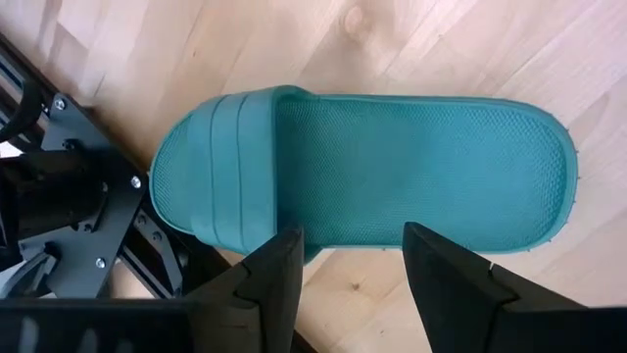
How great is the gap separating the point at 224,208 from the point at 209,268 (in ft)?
0.347

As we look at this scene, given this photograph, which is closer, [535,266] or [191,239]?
[535,266]

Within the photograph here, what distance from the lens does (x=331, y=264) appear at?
0.238 m

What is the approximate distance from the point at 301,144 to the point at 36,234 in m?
0.232

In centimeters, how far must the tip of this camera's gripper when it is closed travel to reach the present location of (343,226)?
8.4

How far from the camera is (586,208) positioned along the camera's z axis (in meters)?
0.172

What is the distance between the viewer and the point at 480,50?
0.574 ft

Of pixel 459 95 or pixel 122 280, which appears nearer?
pixel 459 95

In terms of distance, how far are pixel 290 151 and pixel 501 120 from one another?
110 mm

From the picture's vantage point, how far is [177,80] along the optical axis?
0.844 feet

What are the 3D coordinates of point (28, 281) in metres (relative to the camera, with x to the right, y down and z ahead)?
(-0.324, 0.115, 0.354)

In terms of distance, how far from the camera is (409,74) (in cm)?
19.1

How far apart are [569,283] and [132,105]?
1.149ft

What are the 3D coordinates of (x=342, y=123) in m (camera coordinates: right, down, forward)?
(0.015, -0.032, 0.182)

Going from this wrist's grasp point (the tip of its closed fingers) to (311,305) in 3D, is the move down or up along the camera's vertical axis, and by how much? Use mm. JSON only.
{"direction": "down", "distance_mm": 81}

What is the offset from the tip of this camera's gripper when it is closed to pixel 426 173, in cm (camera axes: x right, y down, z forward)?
(4.9, -2.3, 6.0)

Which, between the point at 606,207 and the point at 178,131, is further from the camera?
the point at 178,131

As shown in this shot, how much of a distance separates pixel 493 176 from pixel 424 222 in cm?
4.1

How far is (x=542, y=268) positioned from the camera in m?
0.186

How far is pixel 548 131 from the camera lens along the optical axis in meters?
0.142

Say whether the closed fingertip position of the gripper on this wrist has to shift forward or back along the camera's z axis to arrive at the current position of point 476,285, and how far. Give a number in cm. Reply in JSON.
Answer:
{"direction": "back", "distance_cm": 4.6}

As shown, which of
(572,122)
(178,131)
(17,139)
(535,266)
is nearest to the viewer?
(572,122)

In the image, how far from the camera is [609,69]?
156 mm

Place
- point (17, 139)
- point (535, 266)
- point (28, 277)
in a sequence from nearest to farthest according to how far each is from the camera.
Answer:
point (535, 266) < point (17, 139) < point (28, 277)

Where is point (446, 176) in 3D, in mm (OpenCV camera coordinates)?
(68, -2, 166)

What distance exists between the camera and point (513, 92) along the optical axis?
0.568ft

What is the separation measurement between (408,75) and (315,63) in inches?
2.41
